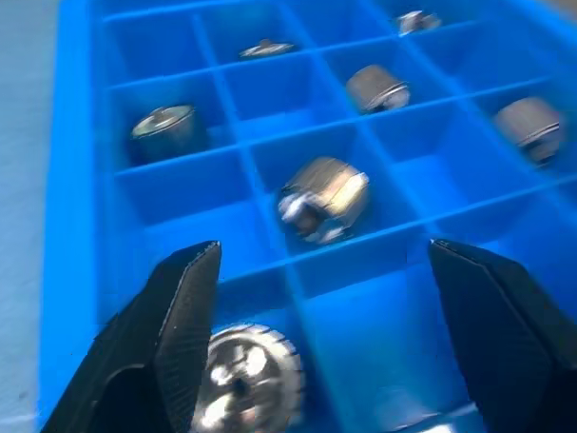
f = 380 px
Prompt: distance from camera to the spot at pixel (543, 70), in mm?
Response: 183

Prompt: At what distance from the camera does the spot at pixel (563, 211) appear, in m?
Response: 0.137

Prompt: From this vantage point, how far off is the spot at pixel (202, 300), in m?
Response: 0.086

